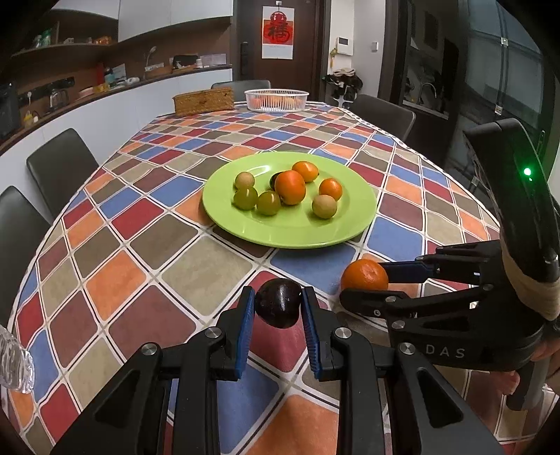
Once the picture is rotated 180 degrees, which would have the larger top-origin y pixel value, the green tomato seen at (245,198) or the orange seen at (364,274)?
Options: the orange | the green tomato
the green tomato
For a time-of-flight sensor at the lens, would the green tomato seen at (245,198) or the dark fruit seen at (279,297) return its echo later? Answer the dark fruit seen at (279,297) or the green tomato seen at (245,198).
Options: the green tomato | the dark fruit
the green tomato
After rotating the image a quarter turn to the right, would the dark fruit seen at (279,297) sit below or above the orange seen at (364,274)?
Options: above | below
above
